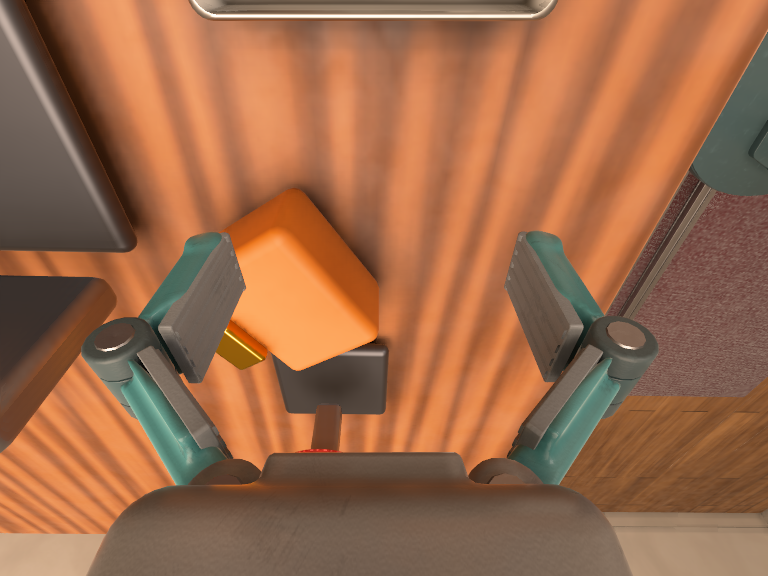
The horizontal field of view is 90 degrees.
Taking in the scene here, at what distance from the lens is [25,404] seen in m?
0.149

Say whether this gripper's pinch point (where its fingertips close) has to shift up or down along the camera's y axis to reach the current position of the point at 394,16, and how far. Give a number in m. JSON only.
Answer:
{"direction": "up", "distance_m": 0.094}

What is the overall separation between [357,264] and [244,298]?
2.89 inches

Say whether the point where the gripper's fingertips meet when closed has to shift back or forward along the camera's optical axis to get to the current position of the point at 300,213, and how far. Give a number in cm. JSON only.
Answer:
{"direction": "forward", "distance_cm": 6.9}

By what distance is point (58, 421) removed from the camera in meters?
0.397

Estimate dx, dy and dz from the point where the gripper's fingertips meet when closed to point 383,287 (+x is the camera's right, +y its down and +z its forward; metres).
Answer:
(0.003, 0.010, 0.140)

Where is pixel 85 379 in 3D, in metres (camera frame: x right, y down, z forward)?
(-0.273, 0.084, 0.349)

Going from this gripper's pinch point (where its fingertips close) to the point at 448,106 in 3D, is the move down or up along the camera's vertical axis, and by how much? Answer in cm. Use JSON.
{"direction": "up", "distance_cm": 8.3}

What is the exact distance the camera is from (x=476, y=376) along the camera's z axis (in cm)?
34.7

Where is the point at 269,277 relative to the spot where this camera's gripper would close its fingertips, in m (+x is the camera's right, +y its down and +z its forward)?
(-0.056, 0.005, 0.063)

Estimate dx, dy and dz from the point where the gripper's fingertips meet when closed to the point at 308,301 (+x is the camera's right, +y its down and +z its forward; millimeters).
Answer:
(-38, 18, 74)

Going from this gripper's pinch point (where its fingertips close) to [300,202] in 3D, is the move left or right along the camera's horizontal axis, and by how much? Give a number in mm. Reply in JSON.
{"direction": "left", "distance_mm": 43}

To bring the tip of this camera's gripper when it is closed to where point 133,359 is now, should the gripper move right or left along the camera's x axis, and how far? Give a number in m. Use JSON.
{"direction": "left", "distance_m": 0.055}

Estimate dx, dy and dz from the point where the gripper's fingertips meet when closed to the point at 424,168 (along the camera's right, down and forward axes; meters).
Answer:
(0.026, -0.058, 0.081)

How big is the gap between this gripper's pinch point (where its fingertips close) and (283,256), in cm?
7.2

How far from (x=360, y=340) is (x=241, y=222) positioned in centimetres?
9.9

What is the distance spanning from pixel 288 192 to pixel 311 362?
10.7cm

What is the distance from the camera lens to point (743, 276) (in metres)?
1.291

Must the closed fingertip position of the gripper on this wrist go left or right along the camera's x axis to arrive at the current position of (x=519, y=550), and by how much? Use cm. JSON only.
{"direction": "right", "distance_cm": 2.0}

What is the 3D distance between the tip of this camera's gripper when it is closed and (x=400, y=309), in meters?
0.158
